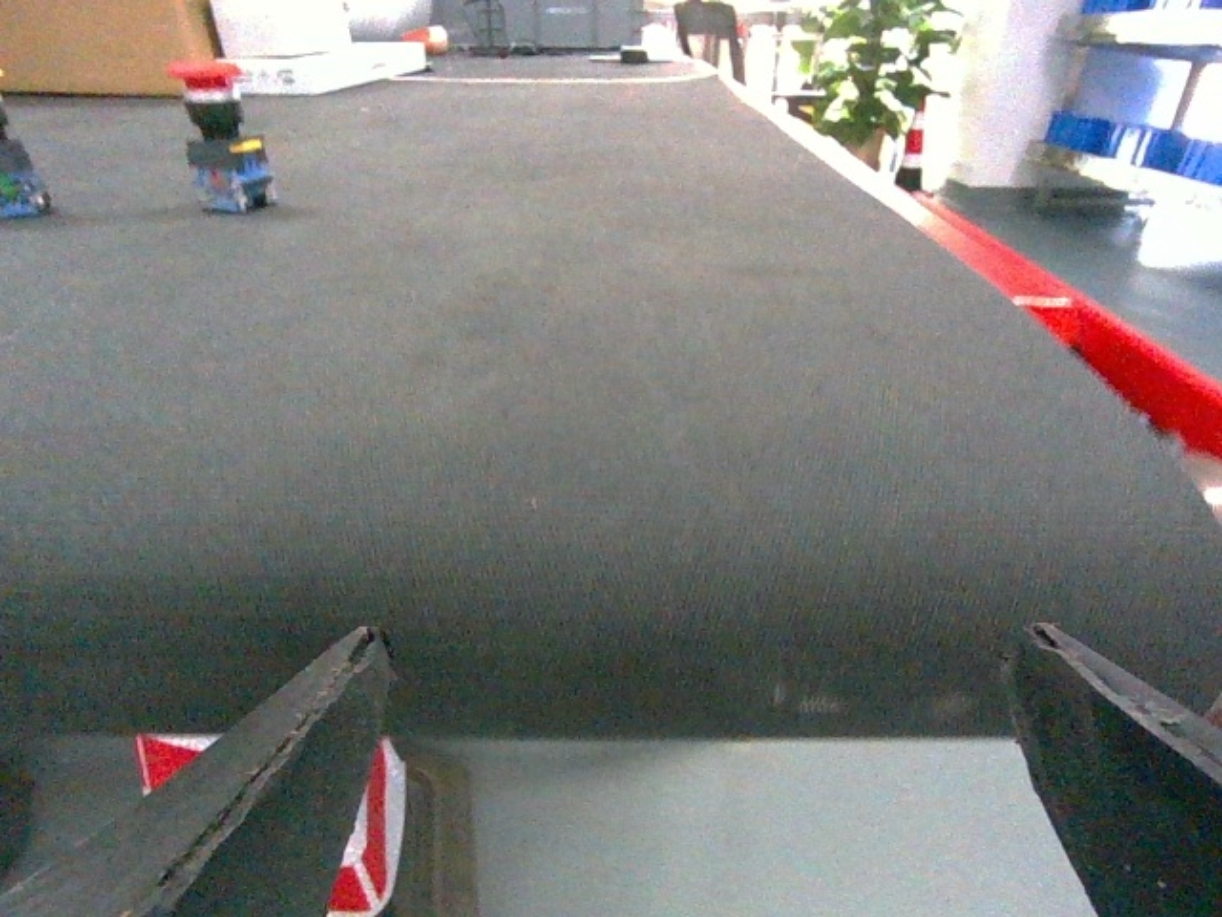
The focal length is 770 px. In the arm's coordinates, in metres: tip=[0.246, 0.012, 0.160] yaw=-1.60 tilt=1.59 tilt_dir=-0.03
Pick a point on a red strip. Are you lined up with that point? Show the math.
Red strip: pixel (1108, 342)
Where the gripper would land if it went straight down: (679, 838)
Offset right in the image ~ 0.191 m
Offset up in the image ~ 0.233 m
Image right, in the arm's axes = (cos(yaw), sin(yaw)) = (cos(-1.60), sin(-1.60)) = (-0.029, -1.000)
Image up, in the arm's axes = (-sin(yaw), cos(yaw)) = (1.000, -0.029)
Move = offset right * image right + offset up * image up = 0.191 * (-0.029, -1.000) + 0.233 * (1.000, -0.029) = (0.227, -0.198) m
Goal = tip + move = (0.246, 0.012) + (0.227, -0.198) = (0.473, -0.186) m
Length of the move = sqrt(0.227**2 + (-0.198)**2) = 0.301 m
Lined up (within 0.02 m)? 0.301 >= 0.02, so no
